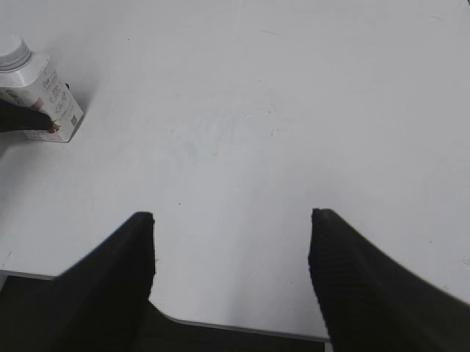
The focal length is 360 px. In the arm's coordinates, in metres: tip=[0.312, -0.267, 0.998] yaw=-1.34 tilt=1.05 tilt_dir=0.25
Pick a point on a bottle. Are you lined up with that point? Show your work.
Bottle: at (41, 94)
Where the gripper would land if it went straight down: (237, 350)
Gap right in the image ~ -0.208 m
Gap up in the image ~ 0.245 m
Image right, in the arm's axes = (cos(yaw), sin(yaw)) = (cos(-1.34), sin(-1.34)) = (0.229, -0.973)
Image up, in the arm's axes = (-sin(yaw), cos(yaw)) = (0.973, 0.229)
Move = gap right * image right + gap up * image up = -0.208 * (0.229, -0.973) + 0.245 * (0.973, 0.229) = (0.191, 0.258) m
Target = tip + move = (0.312, -0.267) + (0.191, 0.258) = (0.503, -0.009) m
Distance to move = sqrt(0.191**2 + 0.258**2) = 0.321 m
Lined up (within 0.02 m)? 0.321 >= 0.02, so no
